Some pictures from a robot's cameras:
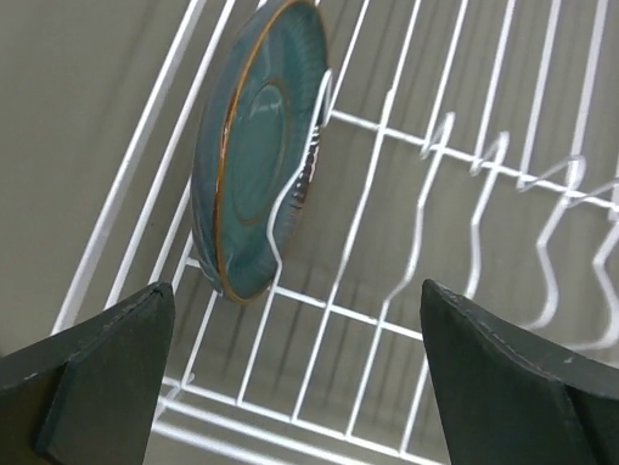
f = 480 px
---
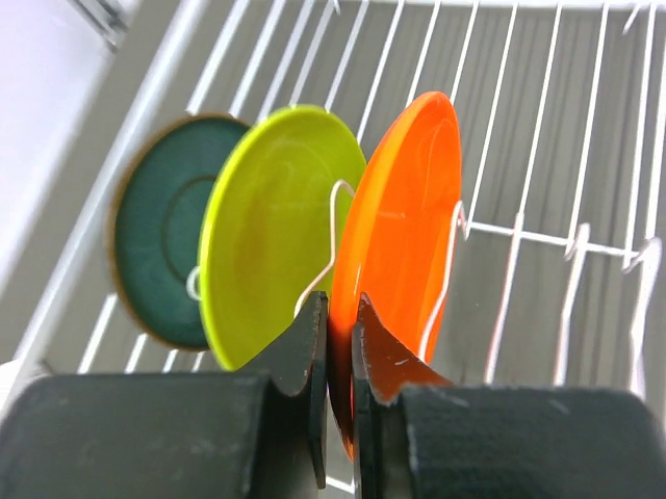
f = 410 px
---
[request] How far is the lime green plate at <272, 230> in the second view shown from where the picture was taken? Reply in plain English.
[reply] The camera sees the lime green plate at <272, 230> in the second view shown at a depth of 20.6 centimeters.
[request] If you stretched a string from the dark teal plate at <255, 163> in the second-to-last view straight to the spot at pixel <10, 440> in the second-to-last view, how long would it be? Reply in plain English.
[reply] The direct distance between the dark teal plate at <255, 163> in the second-to-last view and the spot at pixel <10, 440> in the second-to-last view works out to 16.1 centimeters.
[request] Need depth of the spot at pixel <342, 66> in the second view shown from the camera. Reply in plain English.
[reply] From the lens, the spot at pixel <342, 66> in the second view shown is about 34.4 centimeters away.
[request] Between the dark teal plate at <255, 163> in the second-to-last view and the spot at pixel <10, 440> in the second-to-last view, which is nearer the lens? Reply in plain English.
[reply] Of the dark teal plate at <255, 163> in the second-to-last view and the spot at pixel <10, 440> in the second-to-last view, the one nearer the lens is the spot at pixel <10, 440> in the second-to-last view.
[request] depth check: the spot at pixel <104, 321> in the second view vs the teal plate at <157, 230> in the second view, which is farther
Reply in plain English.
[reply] Given the spot at pixel <104, 321> in the second view and the teal plate at <157, 230> in the second view, the farther one from the lens is the spot at pixel <104, 321> in the second view.
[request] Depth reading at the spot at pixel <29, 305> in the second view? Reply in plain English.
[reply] The distance from the camera to the spot at pixel <29, 305> in the second view comes out to 33.9 centimeters.
